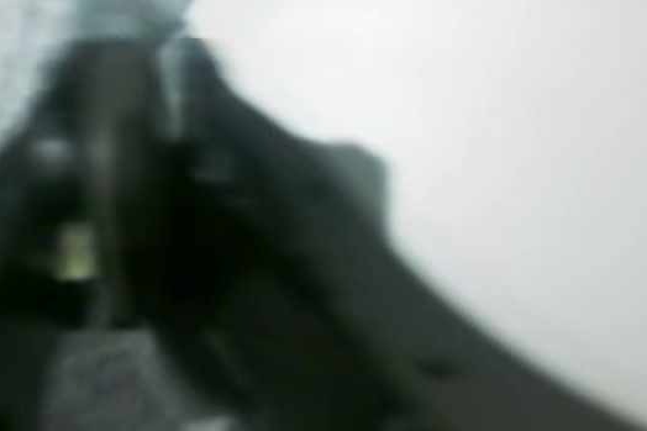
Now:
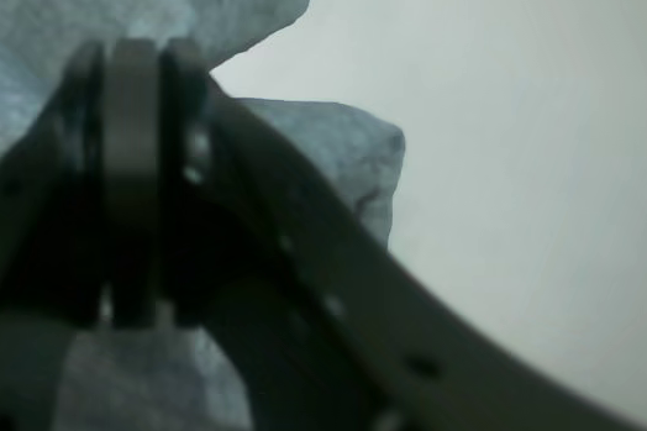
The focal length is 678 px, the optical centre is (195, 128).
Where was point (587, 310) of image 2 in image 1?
out of view
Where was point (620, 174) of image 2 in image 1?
out of view
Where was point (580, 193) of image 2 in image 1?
out of view
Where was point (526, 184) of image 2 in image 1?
out of view
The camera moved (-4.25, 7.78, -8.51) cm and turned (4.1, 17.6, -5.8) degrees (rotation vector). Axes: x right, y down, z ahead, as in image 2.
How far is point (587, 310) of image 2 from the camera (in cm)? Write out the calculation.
Same point in image 1: out of view, so can't triangulate
Depth by eye ≈ 21.0 cm
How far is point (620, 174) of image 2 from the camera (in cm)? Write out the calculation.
Same point in image 1: out of view, so can't triangulate
Depth by eye ≈ 20.9 cm
